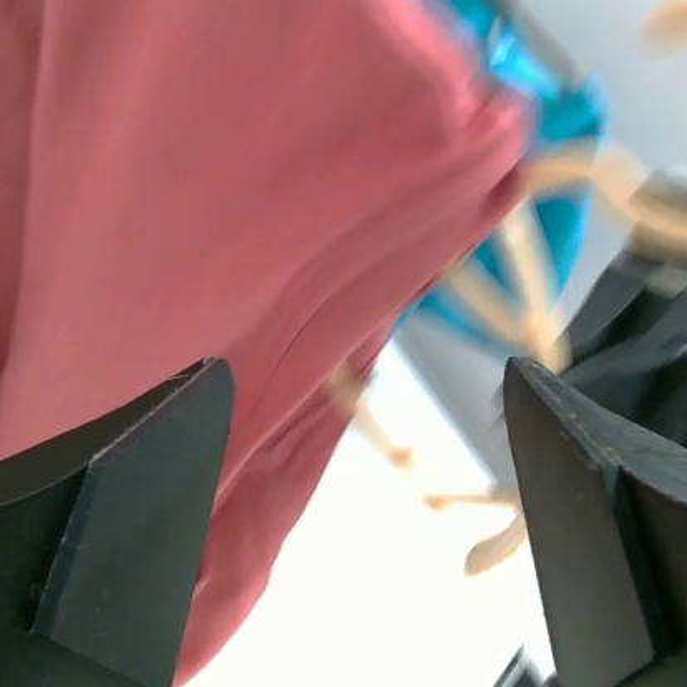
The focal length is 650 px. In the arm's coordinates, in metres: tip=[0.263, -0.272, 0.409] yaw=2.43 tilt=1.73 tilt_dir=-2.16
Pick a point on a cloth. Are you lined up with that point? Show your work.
Cloth: at (105, 141)
Where the gripper would land, going straight down: below the picture
Offset right in the picture ≈ -0.077 m
Offset up in the picture ≈ 0.075 m
Picture right, in the arm's axes = (cos(yaw), sin(yaw)) = (cos(2.43), sin(2.43)) = (-0.757, 0.653)
Picture up, in the arm's axes = (-sin(yaw), cos(yaw)) = (-0.653, -0.757)
Move = offset right * picture right + offset up * picture up = -0.077 * (-0.757, 0.653) + 0.075 * (-0.653, -0.757) = (0.009, -0.107) m
New position = tip + move = (0.263, -0.272) + (0.009, -0.107) = (0.272, -0.379) m
Length of the move = sqrt(0.009^2 + (-0.107)^2) = 0.107 m
Lined up (within 0.02 m)? 0.107 >= 0.02, so no
